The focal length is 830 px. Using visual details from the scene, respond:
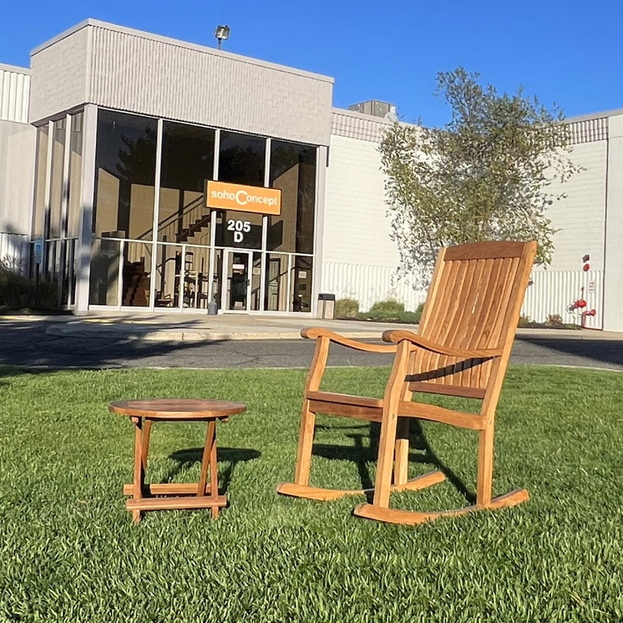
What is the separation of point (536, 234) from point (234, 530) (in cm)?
2676

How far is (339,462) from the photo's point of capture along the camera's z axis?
478 centimetres

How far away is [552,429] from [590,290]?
2348 cm

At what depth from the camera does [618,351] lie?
588 inches

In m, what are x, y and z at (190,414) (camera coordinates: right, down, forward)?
(-0.49, 0.41, 3.33)

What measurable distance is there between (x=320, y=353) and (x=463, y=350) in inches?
28.1

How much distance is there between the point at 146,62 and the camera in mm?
23891

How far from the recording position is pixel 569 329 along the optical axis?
2609 centimetres

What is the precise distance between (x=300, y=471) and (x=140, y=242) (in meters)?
21.1

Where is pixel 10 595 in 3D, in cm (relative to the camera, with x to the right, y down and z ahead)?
(-94, 88, 258)

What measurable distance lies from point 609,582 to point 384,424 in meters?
1.14

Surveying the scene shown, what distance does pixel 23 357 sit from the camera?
10.5m

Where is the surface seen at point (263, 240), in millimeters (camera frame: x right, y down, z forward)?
(-1530, -2276, 26547)

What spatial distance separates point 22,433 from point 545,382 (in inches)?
204

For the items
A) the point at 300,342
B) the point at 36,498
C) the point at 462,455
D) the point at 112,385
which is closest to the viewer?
the point at 36,498

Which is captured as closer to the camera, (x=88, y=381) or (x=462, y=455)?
(x=462, y=455)

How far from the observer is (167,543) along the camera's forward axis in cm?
312

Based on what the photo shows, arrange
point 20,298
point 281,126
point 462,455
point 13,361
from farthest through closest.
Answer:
point 281,126
point 20,298
point 13,361
point 462,455

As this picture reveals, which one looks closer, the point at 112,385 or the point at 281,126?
the point at 112,385

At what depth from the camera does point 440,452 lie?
5.05 meters

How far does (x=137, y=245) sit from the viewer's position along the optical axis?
79.5 ft

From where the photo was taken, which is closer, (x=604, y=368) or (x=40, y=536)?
(x=40, y=536)

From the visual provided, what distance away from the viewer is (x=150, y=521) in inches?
134
